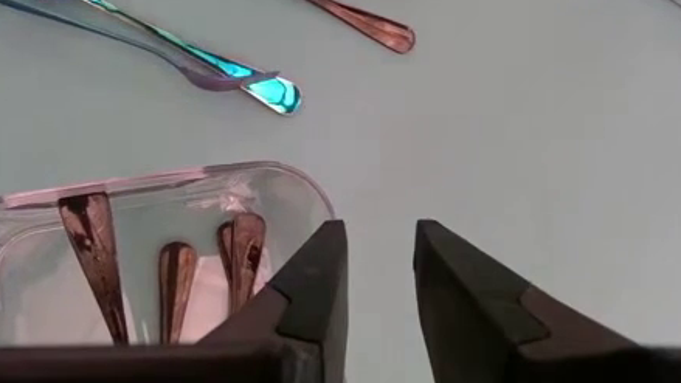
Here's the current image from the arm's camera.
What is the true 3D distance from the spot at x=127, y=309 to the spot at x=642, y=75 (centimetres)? 42.0
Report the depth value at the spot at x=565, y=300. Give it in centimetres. 38.2
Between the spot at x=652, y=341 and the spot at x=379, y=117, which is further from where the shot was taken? spot at x=652, y=341
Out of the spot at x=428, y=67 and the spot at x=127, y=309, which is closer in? spot at x=127, y=309
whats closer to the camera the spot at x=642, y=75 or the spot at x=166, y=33 spot at x=166, y=33
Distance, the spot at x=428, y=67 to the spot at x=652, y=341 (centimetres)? 28.6
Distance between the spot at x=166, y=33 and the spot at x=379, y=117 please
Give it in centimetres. 14.0
